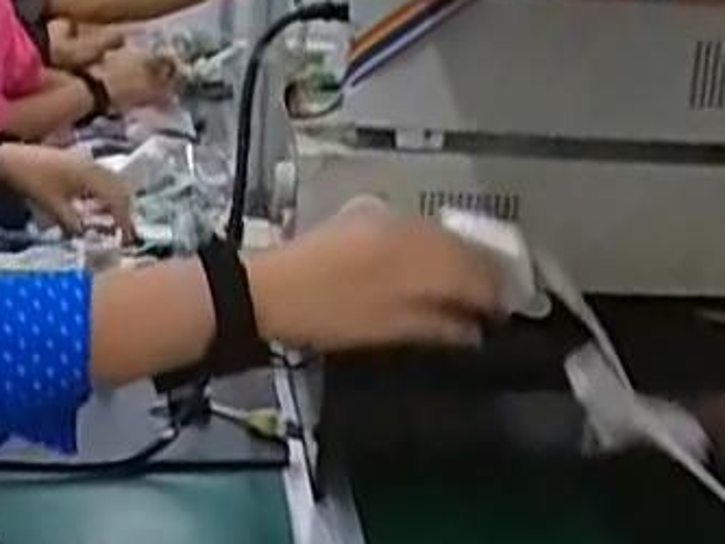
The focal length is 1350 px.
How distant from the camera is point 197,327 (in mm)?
697

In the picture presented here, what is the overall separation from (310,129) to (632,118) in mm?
223

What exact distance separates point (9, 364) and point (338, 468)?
233 mm

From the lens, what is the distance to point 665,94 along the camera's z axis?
87.6 centimetres

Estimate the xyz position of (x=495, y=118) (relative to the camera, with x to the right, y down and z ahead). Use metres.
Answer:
(0.083, -0.096, 0.851)

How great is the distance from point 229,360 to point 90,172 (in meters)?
0.585

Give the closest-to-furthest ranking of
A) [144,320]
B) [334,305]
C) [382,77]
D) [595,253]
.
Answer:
[144,320], [334,305], [382,77], [595,253]

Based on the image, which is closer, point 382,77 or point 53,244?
point 382,77

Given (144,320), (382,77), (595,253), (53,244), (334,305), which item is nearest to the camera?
(144,320)

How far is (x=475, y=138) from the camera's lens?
2.784 feet

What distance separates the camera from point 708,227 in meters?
0.938

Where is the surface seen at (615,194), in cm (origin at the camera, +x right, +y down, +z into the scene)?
(17.0, -5.2, 91.0)

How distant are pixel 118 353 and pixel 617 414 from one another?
10.51 inches

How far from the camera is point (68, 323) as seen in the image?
2.298 feet

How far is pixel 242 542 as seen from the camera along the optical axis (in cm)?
83.3

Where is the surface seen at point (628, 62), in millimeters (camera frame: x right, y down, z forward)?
(169, -134, 866)

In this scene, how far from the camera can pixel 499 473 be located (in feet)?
3.790

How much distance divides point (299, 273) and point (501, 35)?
0.695ft

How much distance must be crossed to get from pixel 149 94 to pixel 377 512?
1.224 metres

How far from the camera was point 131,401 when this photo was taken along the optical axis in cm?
92.0

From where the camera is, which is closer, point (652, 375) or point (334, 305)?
point (334, 305)

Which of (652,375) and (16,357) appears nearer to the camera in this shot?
(16,357)

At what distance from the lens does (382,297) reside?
2.536ft
